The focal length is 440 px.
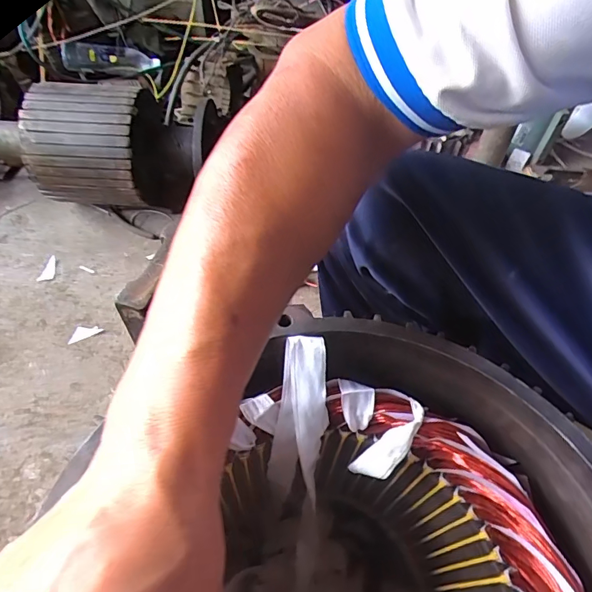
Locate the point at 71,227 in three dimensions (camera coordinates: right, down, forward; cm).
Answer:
(-50.2, -15.3, 98.4)

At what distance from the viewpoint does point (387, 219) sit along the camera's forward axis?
35.5cm

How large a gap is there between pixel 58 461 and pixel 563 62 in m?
0.765

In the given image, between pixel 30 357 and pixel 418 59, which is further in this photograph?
pixel 30 357

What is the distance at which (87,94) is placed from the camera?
0.864 metres

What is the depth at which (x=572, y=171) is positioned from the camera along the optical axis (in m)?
0.738

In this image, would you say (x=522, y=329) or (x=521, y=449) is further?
(x=522, y=329)

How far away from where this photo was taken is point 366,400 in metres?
0.334

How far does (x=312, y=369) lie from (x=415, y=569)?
1.072 feet

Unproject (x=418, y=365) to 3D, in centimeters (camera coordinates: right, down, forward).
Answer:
(9.3, 5.2, 33.4)

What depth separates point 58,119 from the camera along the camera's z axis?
0.840 m

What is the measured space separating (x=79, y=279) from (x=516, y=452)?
835 mm

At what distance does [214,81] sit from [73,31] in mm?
516

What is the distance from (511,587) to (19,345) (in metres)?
0.813

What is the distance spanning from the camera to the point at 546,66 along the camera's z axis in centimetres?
20.8

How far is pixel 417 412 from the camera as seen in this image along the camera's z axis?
0.327 metres

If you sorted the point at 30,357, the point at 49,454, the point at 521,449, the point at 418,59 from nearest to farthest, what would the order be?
the point at 418,59 → the point at 521,449 → the point at 49,454 → the point at 30,357

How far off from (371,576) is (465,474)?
0.366m

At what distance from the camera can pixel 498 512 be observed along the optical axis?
30.9cm

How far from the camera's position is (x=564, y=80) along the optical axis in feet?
0.704

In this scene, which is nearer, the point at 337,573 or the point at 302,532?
the point at 302,532

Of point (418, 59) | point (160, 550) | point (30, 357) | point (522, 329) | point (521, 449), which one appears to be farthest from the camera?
point (30, 357)

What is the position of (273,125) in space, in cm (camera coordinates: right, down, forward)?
(-1.2, -8.9, 22.8)
